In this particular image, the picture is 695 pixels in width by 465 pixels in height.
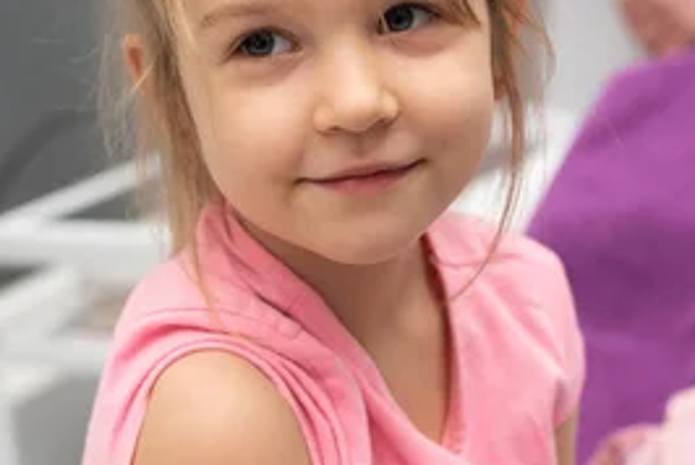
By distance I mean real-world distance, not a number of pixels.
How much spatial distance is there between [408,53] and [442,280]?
0.21m

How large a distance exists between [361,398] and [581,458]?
1.81 ft

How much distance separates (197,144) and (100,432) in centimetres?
16

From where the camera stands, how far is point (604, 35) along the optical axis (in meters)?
2.25

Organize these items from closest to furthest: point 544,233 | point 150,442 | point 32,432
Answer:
1. point 150,442
2. point 544,233
3. point 32,432

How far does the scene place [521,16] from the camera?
951 mm

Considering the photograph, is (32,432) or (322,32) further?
(32,432)

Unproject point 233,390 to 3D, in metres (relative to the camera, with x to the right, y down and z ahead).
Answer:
(-0.05, 0.07, 0.83)

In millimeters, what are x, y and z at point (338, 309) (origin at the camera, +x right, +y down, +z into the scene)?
(-5, 41, 952)

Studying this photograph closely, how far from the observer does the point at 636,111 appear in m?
1.71

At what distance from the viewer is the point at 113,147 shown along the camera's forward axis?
1086 mm

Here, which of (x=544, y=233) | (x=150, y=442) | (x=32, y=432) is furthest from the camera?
(x=32, y=432)

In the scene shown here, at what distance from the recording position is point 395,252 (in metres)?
0.87

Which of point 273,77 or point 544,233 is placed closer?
point 273,77

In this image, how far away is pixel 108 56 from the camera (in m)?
1.01

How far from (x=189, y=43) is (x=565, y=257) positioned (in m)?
0.75

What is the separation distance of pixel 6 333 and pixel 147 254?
0.27 metres

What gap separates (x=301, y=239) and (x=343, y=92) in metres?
0.08

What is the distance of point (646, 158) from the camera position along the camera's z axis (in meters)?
1.64

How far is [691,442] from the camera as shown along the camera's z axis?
134 cm

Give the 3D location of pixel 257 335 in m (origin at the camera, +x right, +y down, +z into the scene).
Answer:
(-0.04, 0.05, 0.88)

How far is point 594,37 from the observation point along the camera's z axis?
2.26 meters

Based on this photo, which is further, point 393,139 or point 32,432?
point 32,432
